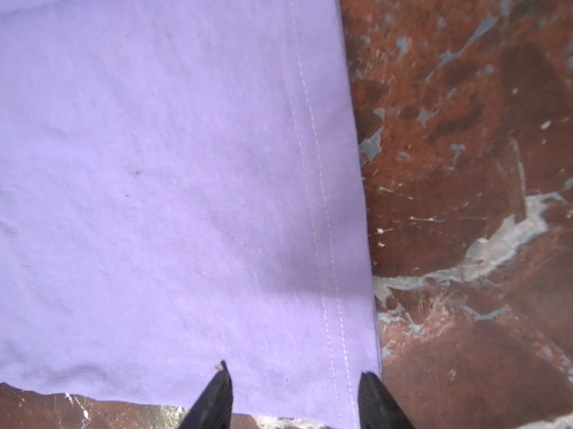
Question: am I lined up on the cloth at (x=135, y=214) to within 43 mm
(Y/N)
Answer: N

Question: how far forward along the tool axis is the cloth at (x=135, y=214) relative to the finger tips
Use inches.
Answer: ~2.3 in

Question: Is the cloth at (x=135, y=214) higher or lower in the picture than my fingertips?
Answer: higher

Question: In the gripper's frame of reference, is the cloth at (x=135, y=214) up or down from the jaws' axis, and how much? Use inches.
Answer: 1.3 in up

